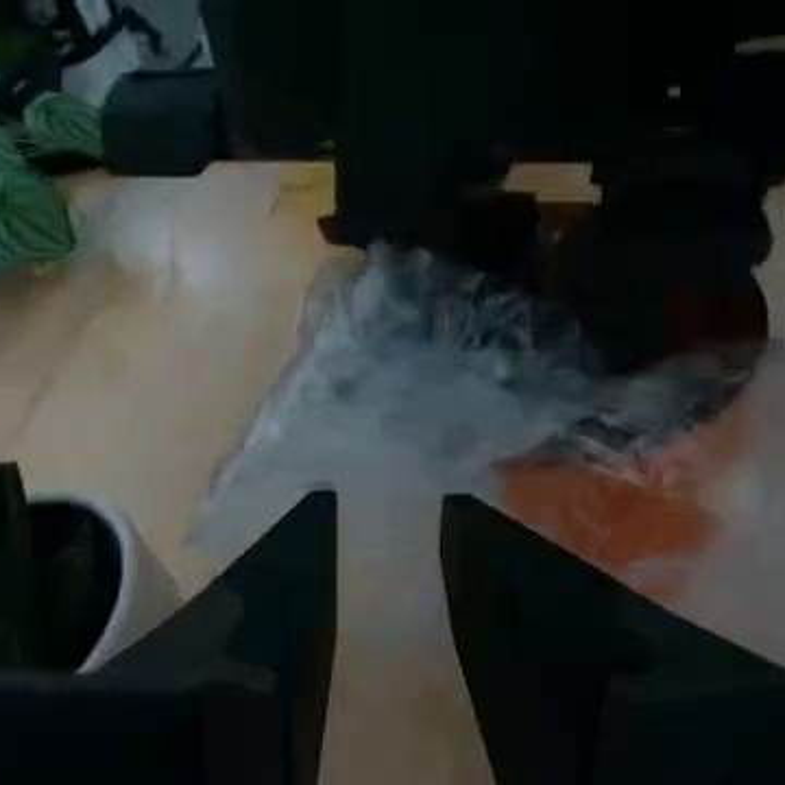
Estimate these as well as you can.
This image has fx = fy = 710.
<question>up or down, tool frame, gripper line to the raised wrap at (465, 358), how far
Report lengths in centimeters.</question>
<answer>Estimate: 1.5 cm up.</answer>
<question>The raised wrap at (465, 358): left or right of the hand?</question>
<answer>For the raised wrap at (465, 358), it's right.</answer>
